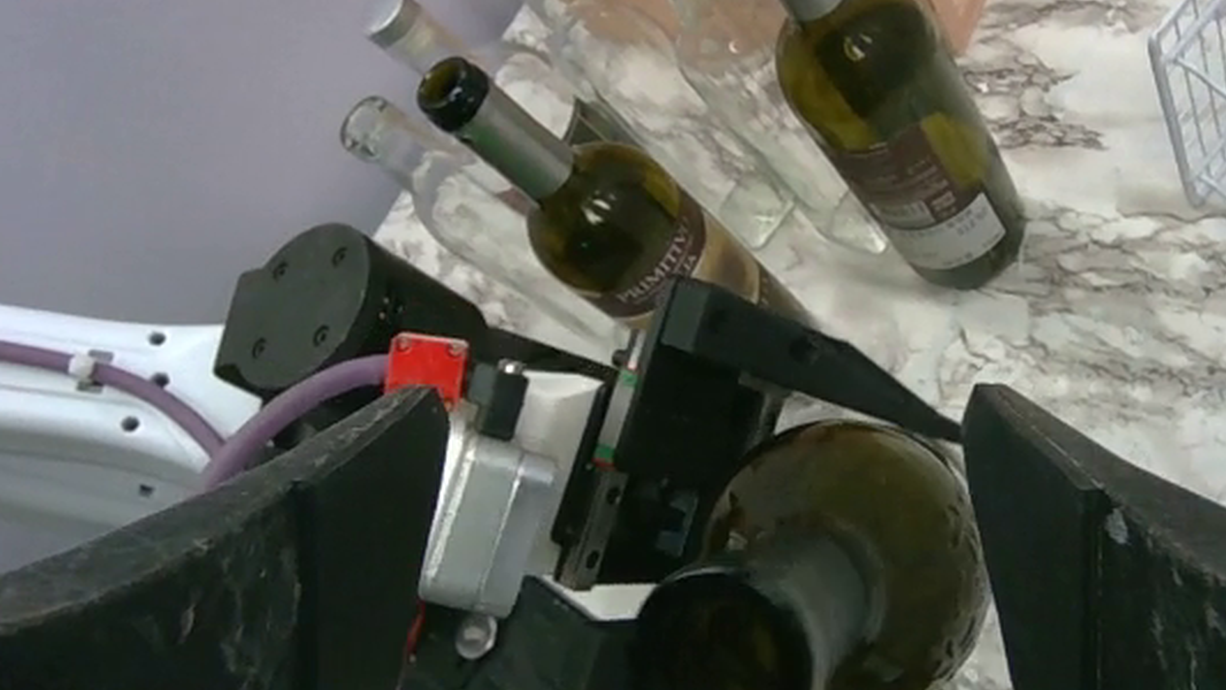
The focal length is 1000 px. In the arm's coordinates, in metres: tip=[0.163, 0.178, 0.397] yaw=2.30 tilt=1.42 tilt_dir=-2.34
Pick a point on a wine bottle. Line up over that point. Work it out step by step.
Wine bottle: pixel (626, 238)
Where the gripper would land: (924, 560)
Gap right in the picture: about -0.154 m
Gap up in the picture: about 0.187 m
Picture right, in the arm's axes = (cos(yaw), sin(yaw)) = (cos(2.30), sin(2.30)) = (-0.666, 0.746)
Picture up, in the arm's axes = (-sin(yaw), cos(yaw)) = (-0.746, -0.666)
Move = gap right * picture right + gap up * picture up = -0.154 * (-0.666, 0.746) + 0.187 * (-0.746, -0.666) = (-0.037, -0.239) m
New position = tip + move = (0.163, 0.178) + (-0.037, -0.239) = (0.126, -0.061) m
Distance to move = sqrt((-0.037)^2 + (-0.239)^2) = 0.242 m
Lined up already (within 0.02 m)? 0.242 >= 0.02, so no
